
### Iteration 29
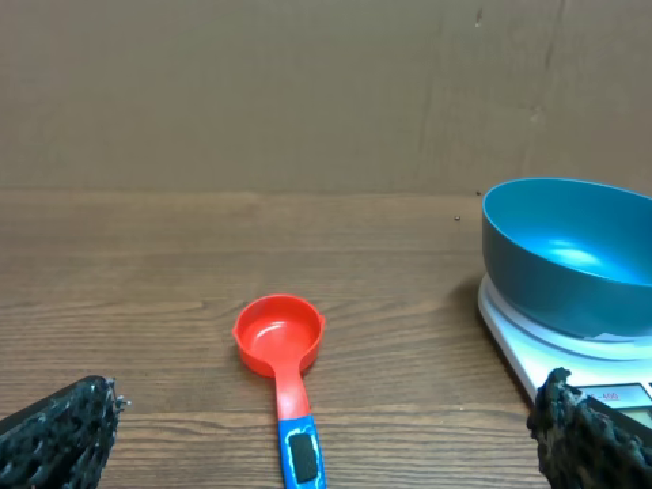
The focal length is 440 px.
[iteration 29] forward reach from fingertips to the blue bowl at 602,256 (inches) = 10.7

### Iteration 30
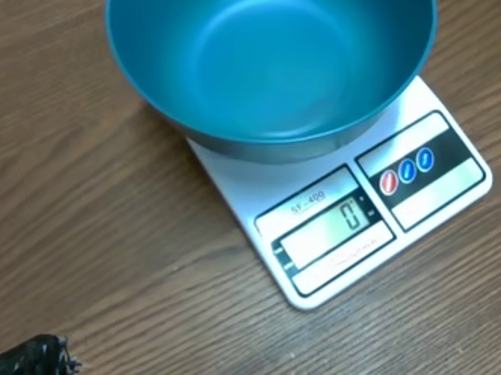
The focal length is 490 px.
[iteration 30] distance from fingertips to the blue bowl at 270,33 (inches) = 10.1
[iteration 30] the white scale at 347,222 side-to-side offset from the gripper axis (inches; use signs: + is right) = +0.9
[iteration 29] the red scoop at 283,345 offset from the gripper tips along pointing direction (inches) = 7.7
